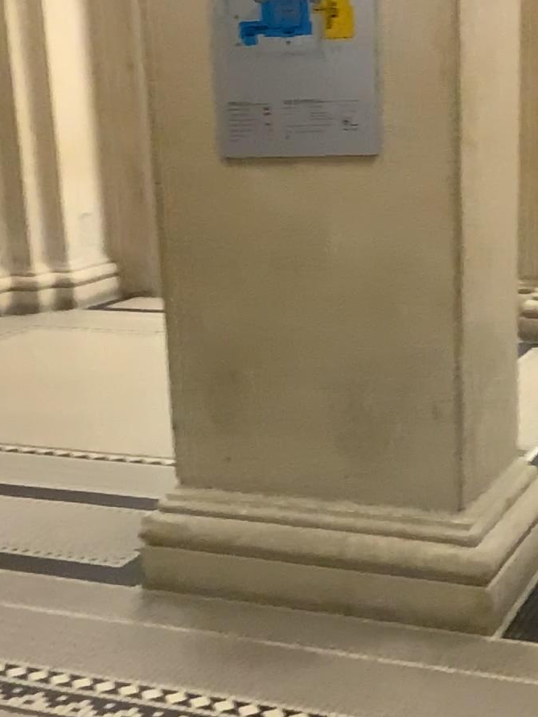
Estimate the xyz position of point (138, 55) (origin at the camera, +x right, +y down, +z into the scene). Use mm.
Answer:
(-333, -777, 3344)

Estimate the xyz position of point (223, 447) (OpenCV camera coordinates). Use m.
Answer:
(-0.12, 0.24, 3.45)

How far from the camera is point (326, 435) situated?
332 centimetres

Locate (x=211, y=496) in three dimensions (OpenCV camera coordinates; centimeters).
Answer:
(-16, 37, 348)

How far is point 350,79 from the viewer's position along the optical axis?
308 centimetres

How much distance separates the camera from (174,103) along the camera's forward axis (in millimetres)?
3298

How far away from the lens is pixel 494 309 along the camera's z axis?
11.4 feet

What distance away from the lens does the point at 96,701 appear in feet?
9.55

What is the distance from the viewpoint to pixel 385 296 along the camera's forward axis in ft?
10.4

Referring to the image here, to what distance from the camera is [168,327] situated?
344 cm

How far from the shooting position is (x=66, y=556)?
3.85 meters

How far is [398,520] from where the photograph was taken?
3287mm
